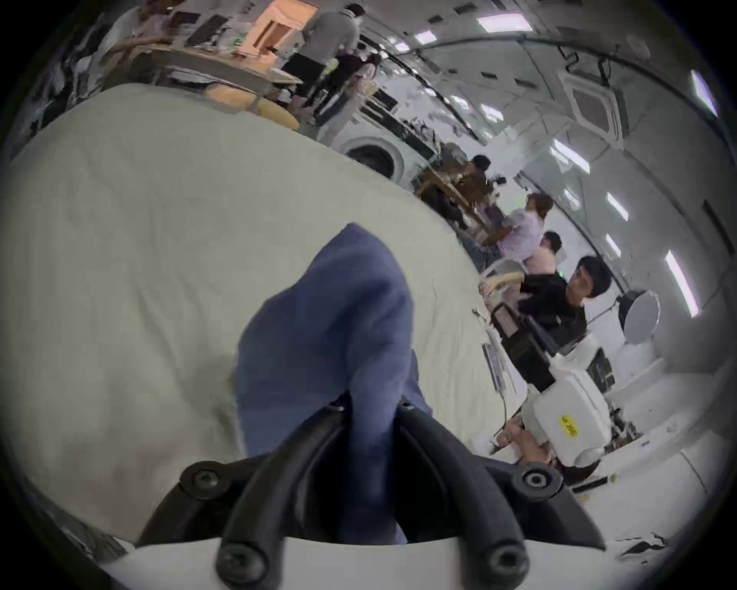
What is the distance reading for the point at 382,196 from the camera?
792 mm

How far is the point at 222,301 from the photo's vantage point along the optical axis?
22.6cm

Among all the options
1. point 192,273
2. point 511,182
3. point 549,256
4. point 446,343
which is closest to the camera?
point 192,273

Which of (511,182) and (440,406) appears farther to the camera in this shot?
(511,182)

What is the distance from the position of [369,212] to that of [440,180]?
3.139 ft

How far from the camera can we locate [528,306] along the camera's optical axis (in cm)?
105.5

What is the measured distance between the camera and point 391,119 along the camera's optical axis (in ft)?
3.122

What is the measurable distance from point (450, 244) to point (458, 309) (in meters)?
0.492

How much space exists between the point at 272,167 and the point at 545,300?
4.488 ft

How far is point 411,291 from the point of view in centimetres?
51.3

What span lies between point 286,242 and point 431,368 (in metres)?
0.362

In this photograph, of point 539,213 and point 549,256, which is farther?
point 549,256

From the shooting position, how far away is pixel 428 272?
0.644 meters

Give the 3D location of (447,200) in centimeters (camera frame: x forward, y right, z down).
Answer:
(219.5, 87.7, -106.3)

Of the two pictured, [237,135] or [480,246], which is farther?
[480,246]

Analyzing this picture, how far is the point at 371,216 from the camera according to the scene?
61.0cm

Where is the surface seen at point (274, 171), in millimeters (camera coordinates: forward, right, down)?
(440, -227, -300)

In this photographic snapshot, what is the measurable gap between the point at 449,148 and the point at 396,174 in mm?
1422

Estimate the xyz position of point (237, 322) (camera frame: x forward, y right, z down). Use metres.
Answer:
(0.227, -0.155, 0.031)

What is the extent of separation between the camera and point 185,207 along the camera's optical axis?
0.240 metres

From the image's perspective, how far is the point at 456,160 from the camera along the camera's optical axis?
1500mm

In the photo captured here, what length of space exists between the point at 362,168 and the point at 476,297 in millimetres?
755

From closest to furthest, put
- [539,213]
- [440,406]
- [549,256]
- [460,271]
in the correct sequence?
[440,406]
[460,271]
[539,213]
[549,256]
